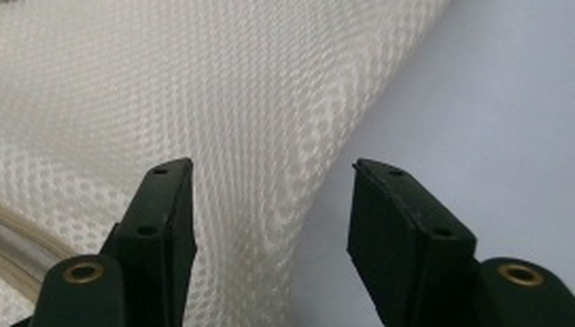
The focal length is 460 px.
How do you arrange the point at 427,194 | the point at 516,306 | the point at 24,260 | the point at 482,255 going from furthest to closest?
the point at 482,255 → the point at 24,260 → the point at 427,194 → the point at 516,306

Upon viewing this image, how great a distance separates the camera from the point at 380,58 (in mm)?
131

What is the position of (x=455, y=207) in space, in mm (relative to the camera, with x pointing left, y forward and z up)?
(-53, 154, -14)

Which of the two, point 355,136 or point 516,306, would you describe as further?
point 355,136

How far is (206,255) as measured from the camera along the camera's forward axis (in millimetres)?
112

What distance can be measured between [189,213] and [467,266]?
0.05 metres

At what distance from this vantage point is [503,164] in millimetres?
164

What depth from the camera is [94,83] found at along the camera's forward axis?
0.536 ft

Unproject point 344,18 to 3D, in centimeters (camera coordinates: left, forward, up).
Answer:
(-1.8, 15.2, 4.6)

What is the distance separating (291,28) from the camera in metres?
0.16

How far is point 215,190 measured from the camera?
0.12 m

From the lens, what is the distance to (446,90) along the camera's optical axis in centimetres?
17.8

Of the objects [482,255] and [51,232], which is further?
[482,255]

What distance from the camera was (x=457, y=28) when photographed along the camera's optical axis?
7.64 inches

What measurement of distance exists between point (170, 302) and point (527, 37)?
181 mm

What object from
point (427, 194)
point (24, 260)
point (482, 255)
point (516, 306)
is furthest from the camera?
point (482, 255)

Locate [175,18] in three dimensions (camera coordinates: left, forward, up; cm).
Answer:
(4.4, 17.6, 5.6)

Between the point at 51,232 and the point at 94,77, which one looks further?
the point at 94,77

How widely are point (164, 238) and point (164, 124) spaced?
3.43 inches

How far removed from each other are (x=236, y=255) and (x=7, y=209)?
0.225 ft

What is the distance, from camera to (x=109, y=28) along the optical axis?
176mm

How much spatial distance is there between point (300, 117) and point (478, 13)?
0.12 meters

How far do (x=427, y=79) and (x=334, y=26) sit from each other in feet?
0.16
